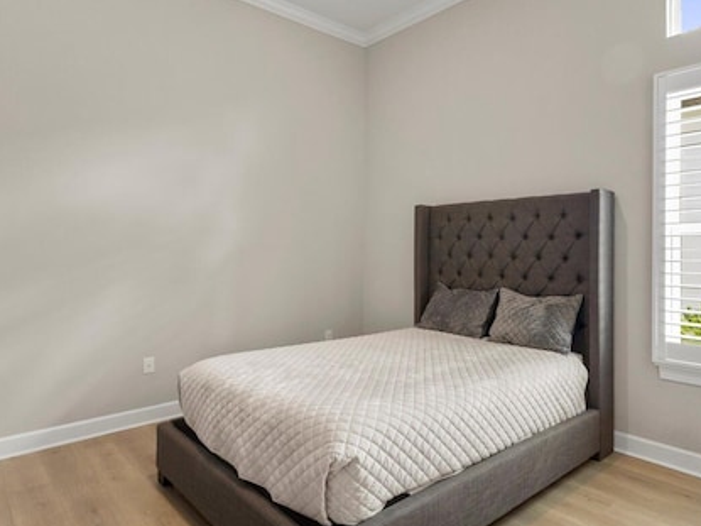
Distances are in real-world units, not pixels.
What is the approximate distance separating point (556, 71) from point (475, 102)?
0.67 m

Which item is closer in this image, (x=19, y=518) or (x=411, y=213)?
(x=19, y=518)

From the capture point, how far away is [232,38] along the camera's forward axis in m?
3.65

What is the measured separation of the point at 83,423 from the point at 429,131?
301 cm

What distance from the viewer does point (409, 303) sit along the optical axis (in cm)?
400

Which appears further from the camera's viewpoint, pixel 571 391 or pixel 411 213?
pixel 411 213

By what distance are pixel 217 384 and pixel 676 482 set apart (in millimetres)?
2189

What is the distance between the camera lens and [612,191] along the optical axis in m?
2.54

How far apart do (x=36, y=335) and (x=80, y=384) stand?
378mm

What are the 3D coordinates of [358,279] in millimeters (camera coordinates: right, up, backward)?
(102, -150, -4429)

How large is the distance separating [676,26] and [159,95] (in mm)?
3130

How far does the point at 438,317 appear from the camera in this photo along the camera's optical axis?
127 inches

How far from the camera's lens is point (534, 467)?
2020 millimetres

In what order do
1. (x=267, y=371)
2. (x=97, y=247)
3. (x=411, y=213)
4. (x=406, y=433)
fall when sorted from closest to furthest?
(x=406, y=433), (x=267, y=371), (x=97, y=247), (x=411, y=213)

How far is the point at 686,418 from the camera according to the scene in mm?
2250

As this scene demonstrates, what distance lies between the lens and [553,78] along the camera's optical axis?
2.84m

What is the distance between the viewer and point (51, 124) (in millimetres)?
3041

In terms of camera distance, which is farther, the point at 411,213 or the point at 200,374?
the point at 411,213

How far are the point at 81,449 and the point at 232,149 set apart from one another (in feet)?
6.81

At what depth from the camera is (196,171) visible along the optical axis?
3.53 m

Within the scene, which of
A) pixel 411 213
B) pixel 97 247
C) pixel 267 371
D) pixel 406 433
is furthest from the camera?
pixel 411 213

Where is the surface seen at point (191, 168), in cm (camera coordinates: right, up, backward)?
(-105, 65, -351)

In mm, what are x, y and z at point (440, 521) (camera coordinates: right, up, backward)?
(314, -882, -1655)
